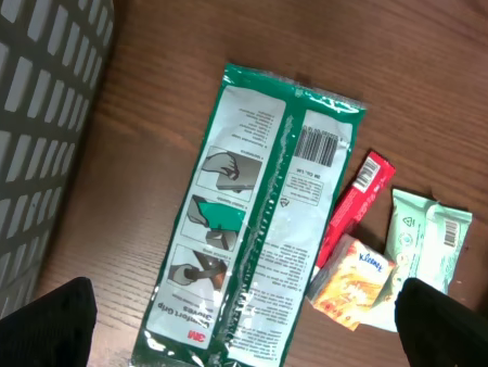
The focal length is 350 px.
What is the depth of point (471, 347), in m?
0.064
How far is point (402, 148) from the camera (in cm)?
35.5
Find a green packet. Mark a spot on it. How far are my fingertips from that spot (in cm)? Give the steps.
Where the fingertips would meet: pixel (241, 296), depth ~ 9.5 cm
Green packet: pixel (221, 316), depth ~ 31.9 cm
Forward = object depth - fingertip depth = 31.9 - 9.5 = 22.4 cm
Right of the fingertips ~ -2.0 cm
Down from the fingertips ~ 9.7 cm
Distance = sqrt(forward**2 + right**2 + down**2) = sqrt(22.4**2 + (-2.0)**2 + 9.7**2) = 24.5 cm
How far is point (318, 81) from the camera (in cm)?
34.9
